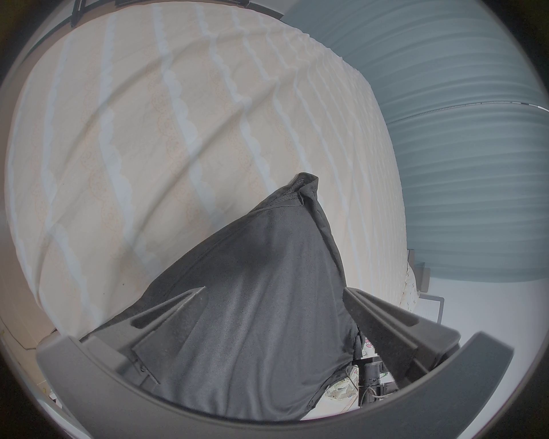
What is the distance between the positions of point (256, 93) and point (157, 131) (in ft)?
0.451

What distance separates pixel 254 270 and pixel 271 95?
0.790ft

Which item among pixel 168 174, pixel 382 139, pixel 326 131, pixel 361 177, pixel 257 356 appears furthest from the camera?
pixel 382 139

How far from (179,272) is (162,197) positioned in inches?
2.69

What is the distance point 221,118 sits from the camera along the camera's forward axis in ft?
0.452

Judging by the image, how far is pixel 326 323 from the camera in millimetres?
247

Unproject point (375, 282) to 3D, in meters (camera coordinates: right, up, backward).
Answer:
(0.352, -0.219, -0.431)

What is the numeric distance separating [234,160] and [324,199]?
16.1 centimetres

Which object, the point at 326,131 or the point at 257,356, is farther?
the point at 326,131

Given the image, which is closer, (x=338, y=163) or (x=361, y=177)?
(x=338, y=163)

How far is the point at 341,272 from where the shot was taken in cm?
26.1

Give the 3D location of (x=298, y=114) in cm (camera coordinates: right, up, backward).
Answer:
(4.1, 17.5, -21.4)

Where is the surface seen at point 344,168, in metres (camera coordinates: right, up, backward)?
(0.150, 0.108, -0.289)

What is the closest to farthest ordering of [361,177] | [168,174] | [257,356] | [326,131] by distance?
[168,174]
[257,356]
[326,131]
[361,177]

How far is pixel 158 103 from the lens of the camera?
3.84 inches

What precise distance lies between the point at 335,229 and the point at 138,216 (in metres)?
0.282

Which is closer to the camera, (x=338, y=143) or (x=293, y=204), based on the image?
(x=293, y=204)

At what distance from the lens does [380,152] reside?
1.691 feet

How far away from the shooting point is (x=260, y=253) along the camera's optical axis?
6.63 inches

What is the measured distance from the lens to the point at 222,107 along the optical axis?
139 millimetres

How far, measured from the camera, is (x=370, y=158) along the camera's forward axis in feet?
1.346

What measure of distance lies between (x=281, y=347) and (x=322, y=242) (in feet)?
0.585

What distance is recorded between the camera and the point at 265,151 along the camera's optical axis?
0.176 m
